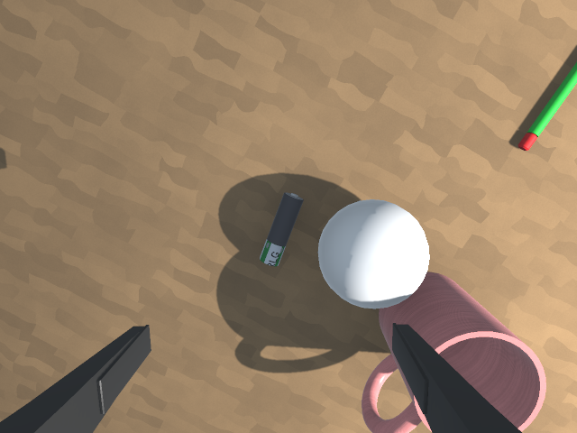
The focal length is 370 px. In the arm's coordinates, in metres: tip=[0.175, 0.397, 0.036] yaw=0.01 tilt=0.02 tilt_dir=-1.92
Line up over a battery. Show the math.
Battery: at (281, 229)
Going straight down, the gripper lands at: (285, 240)
Error right in the image ≈ -0.002 m
Error up in the image ≈ 0.008 m
Image right, in the arm's axes = (cos(yaw), sin(yaw)) = (cos(0.01), sin(0.01)) = (1.000, 0.010)
Image up, in the arm's axes = (-sin(yaw), cos(yaw)) = (-0.010, 1.000)
Move = error right × image right + error up × image up = -0.002 × (1.000, 0.010) + 0.008 × (-0.010, 1.000) = (-0.002, 0.008) m
Target = tip + move = (0.175, 0.397) + (-0.002, 0.008) = (0.173, 0.405) m
Distance to move = √((-0.002)² + 0.008²) = 0.008 m
Lined up already (within 0.02 m)? 0.008 < 0.02, so yes
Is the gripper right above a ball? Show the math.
Ball: at (373, 253)
Going straight down, the gripper lands at: (285, 240)
Error right in the image ≈ 0.049 m
Error up in the image ≈ 0.006 m, after correcting for the viewing angle (in raw pixels, the point is below the landing spot)
Image right, in the arm's axes = (cos(yaw), sin(yaw)) = (cos(0.01), sin(0.01)) = (1.000, 0.010)
Image up, in the arm's axes = (-sin(yaw), cos(yaw)) = (-0.010, 1.000)
Move = error right × image right + error up × image up = 0.049 × (1.000, 0.010) + 0.006 × (-0.010, 1.000) = (0.049, 0.006) m
Target = tip + move = (0.175, 0.397) + (0.049, 0.006) = (0.224, 0.403) m
Distance to move = √(0.049² + 0.006²) = 0.049 m
Lined up (within 0.02 m)? 0.049 ≥ 0.02, so no
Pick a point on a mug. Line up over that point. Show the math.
Mug: at (472, 358)
Going straight down, the gripper lands at: (285, 240)
Error right in the image ≈ 0.124 m
Error up in the image ≈ -0.078 m
Image right, in the arm's axes = (cos(yaw), sin(yaw)) = (cos(0.01), sin(0.01)) = (1.000, 0.010)
Image up, in the arm's axes = (-sin(yaw), cos(yaw)) = (-0.010, 1.000)
Move = error right × image right + error up × image up = 0.124 × (1.000, 0.010) + (-0.078) × (-0.010, 1.000) = (0.125, -0.077) m
Target = tip + move = (0.175, 0.397) + (0.125, -0.077) = (0.300, 0.320) m
Distance to move = √(0.125² + (-0.077)²) = 0.147 m
Lined up already (within 0.02 m)? 0.147 ≥ 0.02, so no
